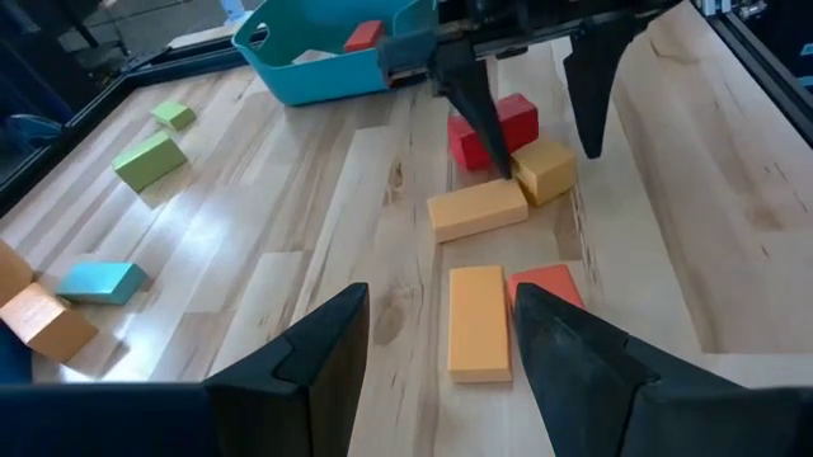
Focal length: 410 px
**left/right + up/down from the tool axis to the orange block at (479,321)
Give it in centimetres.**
Right 2.5 cm, down 5.9 cm

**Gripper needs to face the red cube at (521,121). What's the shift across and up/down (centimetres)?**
Right 6.7 cm, up 3.0 cm

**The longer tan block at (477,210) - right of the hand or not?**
Yes

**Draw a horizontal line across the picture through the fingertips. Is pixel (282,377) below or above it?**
Below

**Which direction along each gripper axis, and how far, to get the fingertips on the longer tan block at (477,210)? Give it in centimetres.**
Right 3.2 cm, down 2.0 cm, forward 15.3 cm

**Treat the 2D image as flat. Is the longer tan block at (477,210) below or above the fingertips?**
Above

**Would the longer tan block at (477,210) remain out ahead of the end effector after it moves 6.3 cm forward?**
Yes

